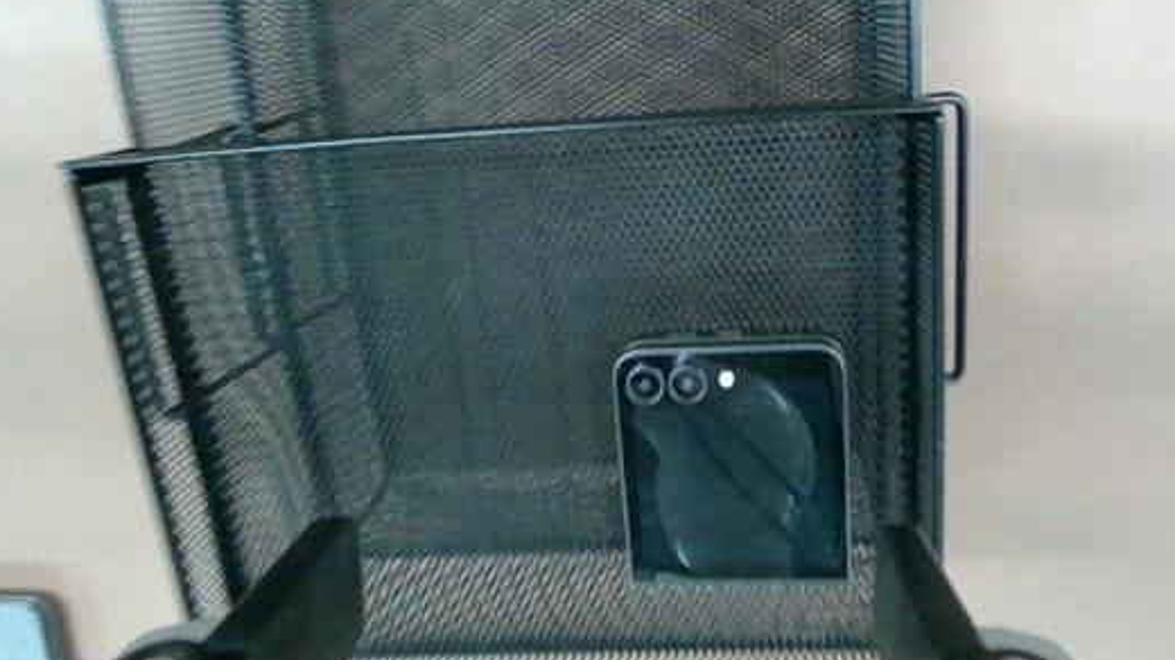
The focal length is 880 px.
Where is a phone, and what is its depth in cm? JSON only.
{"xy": [730, 421], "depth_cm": 26.8}
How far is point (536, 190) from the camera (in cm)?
39.7
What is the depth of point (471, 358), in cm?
41.8
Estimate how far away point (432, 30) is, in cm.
38.5
